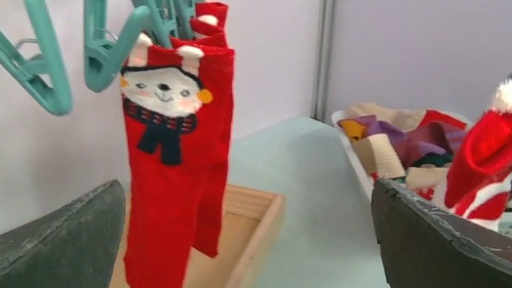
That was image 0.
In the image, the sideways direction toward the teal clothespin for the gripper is left.
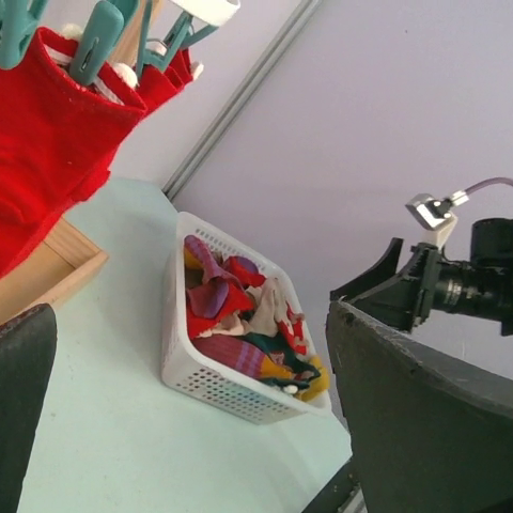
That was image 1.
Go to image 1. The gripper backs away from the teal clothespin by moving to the right.
